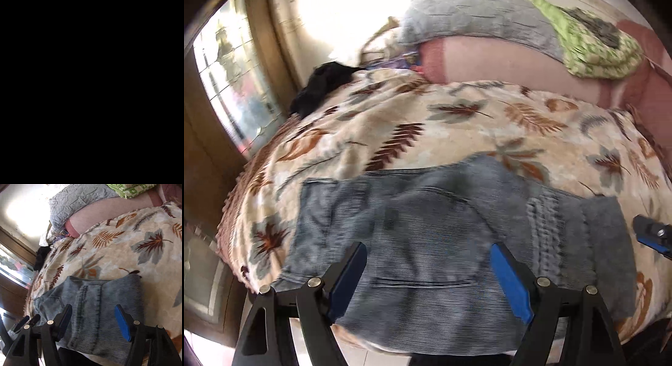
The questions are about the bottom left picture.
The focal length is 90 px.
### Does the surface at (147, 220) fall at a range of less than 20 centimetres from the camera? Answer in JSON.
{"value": false}

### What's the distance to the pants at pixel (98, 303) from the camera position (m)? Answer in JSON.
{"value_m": 0.19}

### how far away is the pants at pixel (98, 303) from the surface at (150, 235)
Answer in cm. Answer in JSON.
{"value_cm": 28}

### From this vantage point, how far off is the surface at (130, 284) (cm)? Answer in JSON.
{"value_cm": 17}

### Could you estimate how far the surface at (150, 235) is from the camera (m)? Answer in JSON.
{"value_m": 0.22}

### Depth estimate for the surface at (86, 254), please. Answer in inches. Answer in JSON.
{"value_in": 15}

